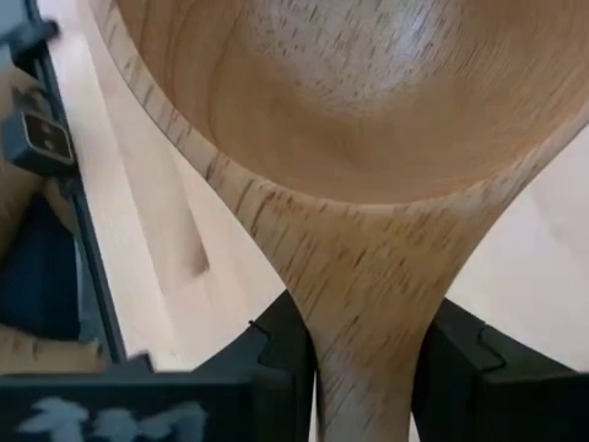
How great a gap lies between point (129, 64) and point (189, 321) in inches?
10.88

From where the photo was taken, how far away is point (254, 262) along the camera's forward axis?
0.313m

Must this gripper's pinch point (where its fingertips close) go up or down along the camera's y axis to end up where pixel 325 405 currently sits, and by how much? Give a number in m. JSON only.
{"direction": "down", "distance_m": 0.018}

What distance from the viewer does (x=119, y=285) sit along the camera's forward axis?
13.46 inches

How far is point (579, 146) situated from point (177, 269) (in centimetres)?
31.8

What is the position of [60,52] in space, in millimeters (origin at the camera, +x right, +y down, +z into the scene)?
(-250, -181, 435)

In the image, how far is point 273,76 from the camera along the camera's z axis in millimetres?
106

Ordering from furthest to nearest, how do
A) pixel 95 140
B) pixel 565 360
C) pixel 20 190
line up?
1. pixel 20 190
2. pixel 95 140
3. pixel 565 360

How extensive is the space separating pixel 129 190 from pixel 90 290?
0.304ft

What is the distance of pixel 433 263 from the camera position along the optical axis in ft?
0.225

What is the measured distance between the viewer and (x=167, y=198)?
351 mm

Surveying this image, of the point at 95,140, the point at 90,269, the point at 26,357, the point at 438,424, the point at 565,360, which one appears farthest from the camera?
the point at 26,357

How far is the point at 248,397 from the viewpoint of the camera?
0.114 ft

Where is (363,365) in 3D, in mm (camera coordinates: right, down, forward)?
(13, 28, 75)

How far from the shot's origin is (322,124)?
10.7cm

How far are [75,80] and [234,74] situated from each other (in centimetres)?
39.9

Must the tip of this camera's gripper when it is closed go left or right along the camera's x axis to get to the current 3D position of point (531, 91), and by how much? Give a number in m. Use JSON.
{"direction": "right", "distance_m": 0.033}

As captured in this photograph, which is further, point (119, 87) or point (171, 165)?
point (119, 87)

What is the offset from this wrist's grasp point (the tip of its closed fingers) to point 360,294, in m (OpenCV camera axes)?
(-0.005, -0.006, -0.037)

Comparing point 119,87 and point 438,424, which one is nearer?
point 438,424

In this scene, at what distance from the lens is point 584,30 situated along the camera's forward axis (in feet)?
0.232

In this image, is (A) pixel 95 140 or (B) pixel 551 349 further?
(A) pixel 95 140

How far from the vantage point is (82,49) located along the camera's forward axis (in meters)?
0.426

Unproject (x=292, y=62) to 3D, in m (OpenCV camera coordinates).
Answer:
(0.000, -0.044, 0.109)

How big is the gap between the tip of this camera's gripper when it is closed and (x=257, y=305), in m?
0.205

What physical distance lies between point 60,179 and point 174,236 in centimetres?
13.5

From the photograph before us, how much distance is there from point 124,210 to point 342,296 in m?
0.331
